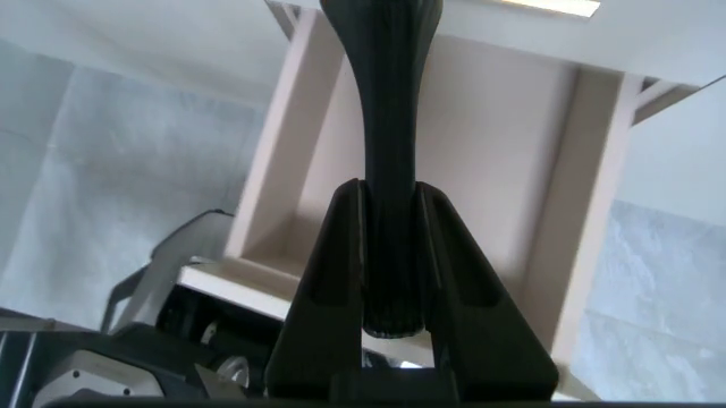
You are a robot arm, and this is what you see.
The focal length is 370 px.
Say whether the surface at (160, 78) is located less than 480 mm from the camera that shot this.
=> No.
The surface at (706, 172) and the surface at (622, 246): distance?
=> 346 mm.
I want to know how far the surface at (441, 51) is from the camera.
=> 501 mm.
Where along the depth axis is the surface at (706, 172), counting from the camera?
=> 480 mm.
